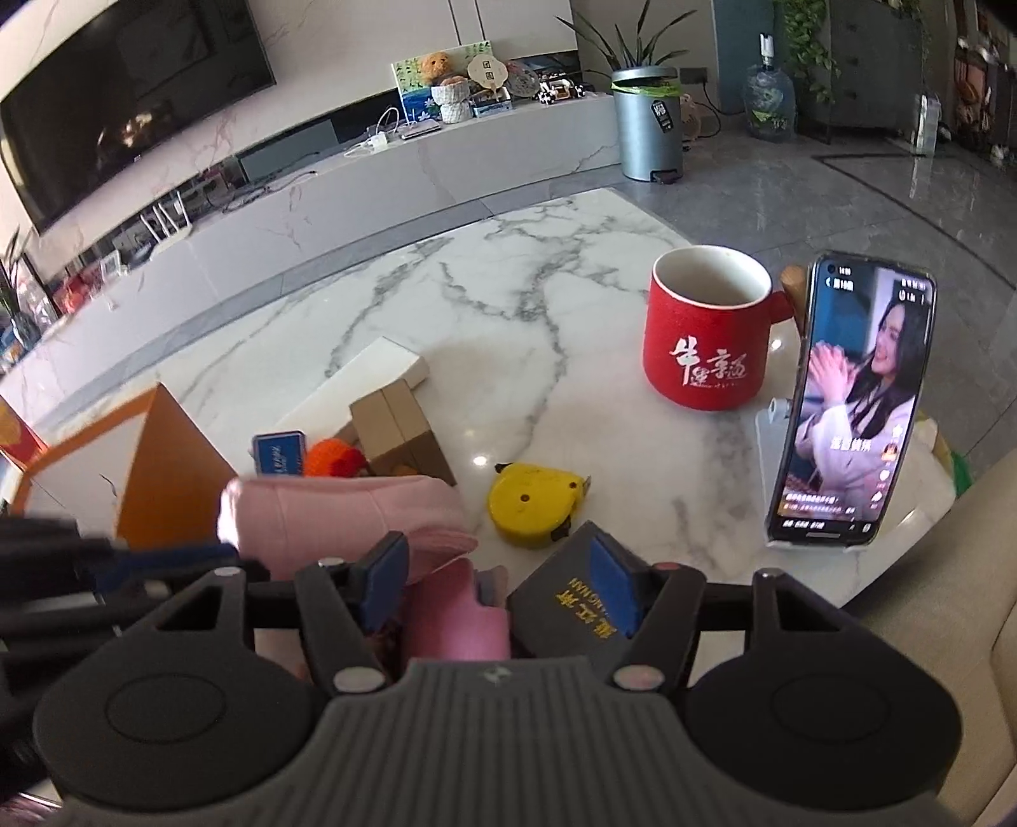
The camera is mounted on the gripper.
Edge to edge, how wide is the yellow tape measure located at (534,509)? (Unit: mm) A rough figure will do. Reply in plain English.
Roughly 55 mm.
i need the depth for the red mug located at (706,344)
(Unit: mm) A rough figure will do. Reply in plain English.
The red mug located at (706,344) sits about 275 mm away.
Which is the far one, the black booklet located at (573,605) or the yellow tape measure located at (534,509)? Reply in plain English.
The more distant is the yellow tape measure.
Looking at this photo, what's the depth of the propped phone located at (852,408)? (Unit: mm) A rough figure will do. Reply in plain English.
That's 189 mm.
